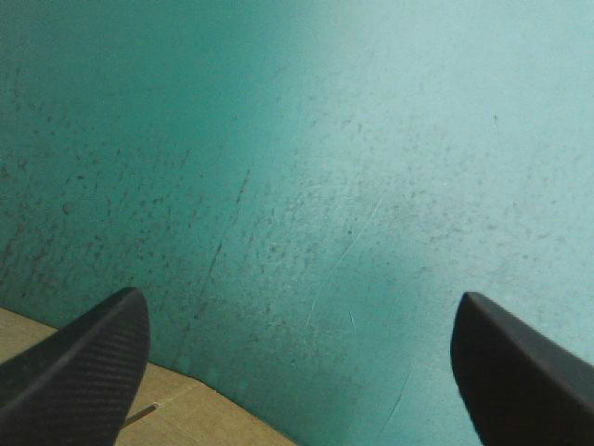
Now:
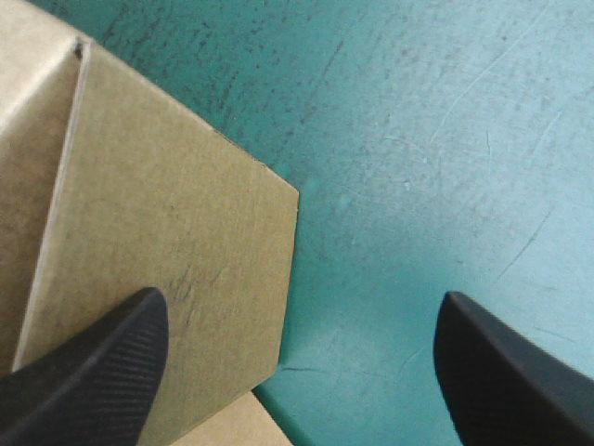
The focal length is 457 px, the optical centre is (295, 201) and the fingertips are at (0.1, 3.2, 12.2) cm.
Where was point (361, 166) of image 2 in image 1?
[253, 352]
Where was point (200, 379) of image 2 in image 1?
out of view
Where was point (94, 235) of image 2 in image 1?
out of view
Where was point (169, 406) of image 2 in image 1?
out of view
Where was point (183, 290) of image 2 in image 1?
out of view
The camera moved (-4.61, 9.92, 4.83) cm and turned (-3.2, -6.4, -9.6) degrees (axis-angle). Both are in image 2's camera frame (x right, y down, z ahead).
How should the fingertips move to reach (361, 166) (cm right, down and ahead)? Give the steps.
Same point in image 1: (253, 352)
Lens distortion: small
With the camera's turn undone = (253, 352) rotated by (3.2, 6.4, 9.6) degrees = (282, 319)
Parallax in y = 319 - 166 = 153 px
Pixels from centre = 319 - 201 = 118 px
Depth = (focal length · move down - pixels from centre · move ahead) / parallax = (457 · 9.92 - 118 · 4.83) / 153 = (4533.44 - 569.94) / 153 = 3963.5 / 153 = 25.9 cm
Right of the camera = (x - centre x) · depth / focal length = (361 - 295) · 25.9 / 457 = 3.7 cm
Down from the camera = (y - centre y) · depth / focal length = (166 - 201) · 25.9 / 457 = -2.0 cm
Offset = (right, down, depth) - fingertips = (3.7, -2.0, 25.9) - (0.1, 3.2, 12.2) = (3.6, -5.2, 13.7) cm
Between the fingers? no
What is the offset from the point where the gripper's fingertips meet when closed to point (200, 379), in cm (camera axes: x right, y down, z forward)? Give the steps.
Same point in image 1: out of view, so can't triangulate
Depth ≈ 16.2 cm
Right of the camera = (x - centre x) · depth / focal length = (200 - 295) · 16.2 / 457 = -3.4 cm
Down from the camera = (y - centre y) · depth / focal length = (379 - 201) · 16.2 / 457 = 6.3 cm
Offset = (right, down, depth) - fingertips = (-3.4, 6.3, 16.2) - (0.1, 3.2, 12.2) = (-3.5, 3.1, 4.0) cm
Between the fingers? no
